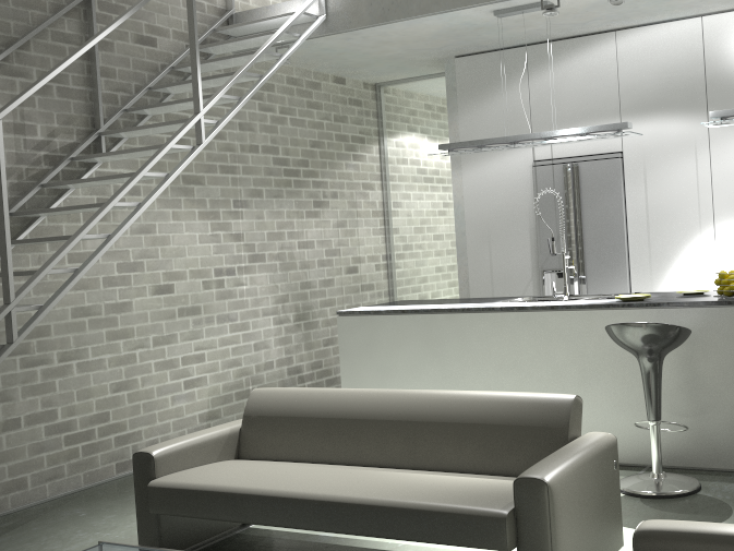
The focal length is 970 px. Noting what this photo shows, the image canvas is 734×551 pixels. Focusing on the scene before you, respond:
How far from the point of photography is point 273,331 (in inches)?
313

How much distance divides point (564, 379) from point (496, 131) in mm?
2869

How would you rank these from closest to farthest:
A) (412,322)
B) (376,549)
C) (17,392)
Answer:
1. (376,549)
2. (17,392)
3. (412,322)

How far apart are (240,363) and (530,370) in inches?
100

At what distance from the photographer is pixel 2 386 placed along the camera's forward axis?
5.78m

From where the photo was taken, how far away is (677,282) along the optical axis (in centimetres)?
736

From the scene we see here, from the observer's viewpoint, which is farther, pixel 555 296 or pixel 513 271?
pixel 513 271

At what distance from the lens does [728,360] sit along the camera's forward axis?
17.6 ft

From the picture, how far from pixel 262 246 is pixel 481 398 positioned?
3821 millimetres

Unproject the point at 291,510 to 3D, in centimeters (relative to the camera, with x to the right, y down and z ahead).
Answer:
(-31, 97, 404)

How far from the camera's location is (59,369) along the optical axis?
6.13m

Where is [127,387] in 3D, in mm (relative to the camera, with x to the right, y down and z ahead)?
(-1603, 752, 6595)

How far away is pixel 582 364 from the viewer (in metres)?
5.83

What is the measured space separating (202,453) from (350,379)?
81.1 inches

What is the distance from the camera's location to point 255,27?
731 cm

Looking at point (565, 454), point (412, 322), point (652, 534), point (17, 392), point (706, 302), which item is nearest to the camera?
point (652, 534)

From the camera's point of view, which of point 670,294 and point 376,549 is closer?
point 376,549

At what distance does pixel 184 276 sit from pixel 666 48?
158 inches

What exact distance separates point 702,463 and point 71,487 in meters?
3.84

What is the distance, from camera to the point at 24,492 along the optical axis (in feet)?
19.3

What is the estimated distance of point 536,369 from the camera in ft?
19.7

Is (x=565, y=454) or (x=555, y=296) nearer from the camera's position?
(x=565, y=454)

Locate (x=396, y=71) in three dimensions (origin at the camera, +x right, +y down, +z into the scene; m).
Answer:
(0.27, -1.87, 8.85)
